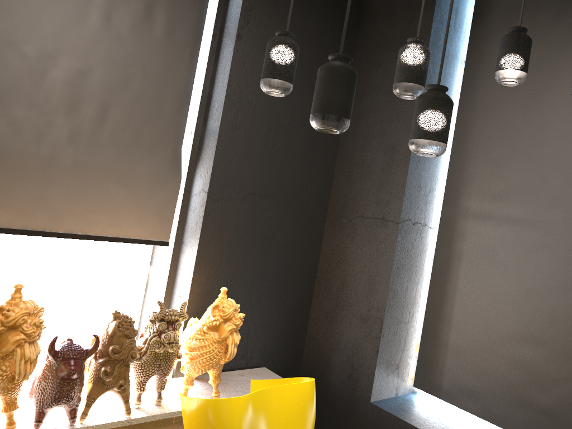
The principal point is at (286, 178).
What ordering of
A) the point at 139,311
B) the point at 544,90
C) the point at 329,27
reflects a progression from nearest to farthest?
the point at 544,90
the point at 139,311
the point at 329,27

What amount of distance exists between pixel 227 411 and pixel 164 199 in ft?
4.97

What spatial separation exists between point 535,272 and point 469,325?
575mm

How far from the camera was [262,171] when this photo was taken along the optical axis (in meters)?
3.41

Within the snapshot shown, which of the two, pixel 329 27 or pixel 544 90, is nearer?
pixel 544 90

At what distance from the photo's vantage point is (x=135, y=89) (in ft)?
9.85

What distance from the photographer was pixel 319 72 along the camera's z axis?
1.48m

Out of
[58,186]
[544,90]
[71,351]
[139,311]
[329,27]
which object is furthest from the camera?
[329,27]

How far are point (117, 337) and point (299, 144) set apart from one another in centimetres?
185

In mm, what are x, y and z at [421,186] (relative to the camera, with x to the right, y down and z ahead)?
(953, 57, 3475)

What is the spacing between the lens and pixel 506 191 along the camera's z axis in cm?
327

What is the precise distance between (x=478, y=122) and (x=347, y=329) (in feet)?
5.72

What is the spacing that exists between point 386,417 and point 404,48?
2.42 meters

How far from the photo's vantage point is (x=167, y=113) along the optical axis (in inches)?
124

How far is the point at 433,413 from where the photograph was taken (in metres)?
3.29

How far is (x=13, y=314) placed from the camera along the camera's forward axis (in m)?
2.02

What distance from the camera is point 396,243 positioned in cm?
334

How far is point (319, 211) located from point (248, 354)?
3.81 ft

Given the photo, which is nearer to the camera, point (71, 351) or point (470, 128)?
point (71, 351)

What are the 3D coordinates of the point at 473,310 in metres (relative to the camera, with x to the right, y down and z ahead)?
(1.26, 0.89, 3.31)

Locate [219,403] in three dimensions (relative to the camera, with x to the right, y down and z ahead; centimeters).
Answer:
(-27, 93, 203)

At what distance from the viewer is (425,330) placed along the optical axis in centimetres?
355

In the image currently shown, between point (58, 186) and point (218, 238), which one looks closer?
point (58, 186)
